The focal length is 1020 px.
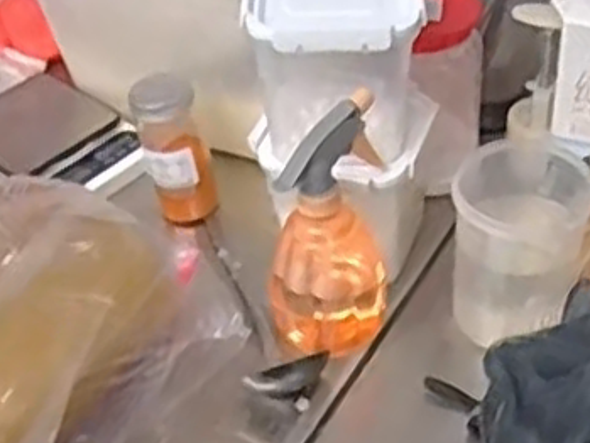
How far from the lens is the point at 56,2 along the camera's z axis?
0.912m

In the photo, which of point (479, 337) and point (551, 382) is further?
point (479, 337)

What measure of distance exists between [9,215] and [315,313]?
0.773 feet

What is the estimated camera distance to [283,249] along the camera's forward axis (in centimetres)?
72.8

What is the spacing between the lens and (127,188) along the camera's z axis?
0.933 m

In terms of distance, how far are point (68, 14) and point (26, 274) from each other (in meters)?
0.283

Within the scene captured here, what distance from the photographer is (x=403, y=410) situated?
2.441 ft

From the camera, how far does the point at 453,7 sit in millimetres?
816

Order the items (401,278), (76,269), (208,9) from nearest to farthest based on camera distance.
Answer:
(76,269) < (401,278) < (208,9)

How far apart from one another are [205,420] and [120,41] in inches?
14.25

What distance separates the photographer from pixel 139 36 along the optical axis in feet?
3.017

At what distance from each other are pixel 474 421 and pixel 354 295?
0.128 meters

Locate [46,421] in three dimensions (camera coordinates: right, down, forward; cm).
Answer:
(-16.3, 13.1, 67.0)

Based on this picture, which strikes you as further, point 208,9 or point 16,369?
point 208,9

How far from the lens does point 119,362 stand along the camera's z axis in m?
0.708

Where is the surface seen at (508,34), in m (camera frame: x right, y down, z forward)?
(0.193, -0.169, 0.936)

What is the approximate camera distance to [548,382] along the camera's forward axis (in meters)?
0.673

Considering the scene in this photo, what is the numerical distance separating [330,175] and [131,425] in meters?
0.228

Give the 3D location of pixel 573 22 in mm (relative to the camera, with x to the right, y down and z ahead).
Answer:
(198, -140, 730)

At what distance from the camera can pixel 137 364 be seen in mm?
732

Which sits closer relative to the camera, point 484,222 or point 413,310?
point 484,222

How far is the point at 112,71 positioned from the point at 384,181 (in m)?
0.336

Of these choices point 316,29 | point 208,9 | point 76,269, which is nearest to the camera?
point 316,29
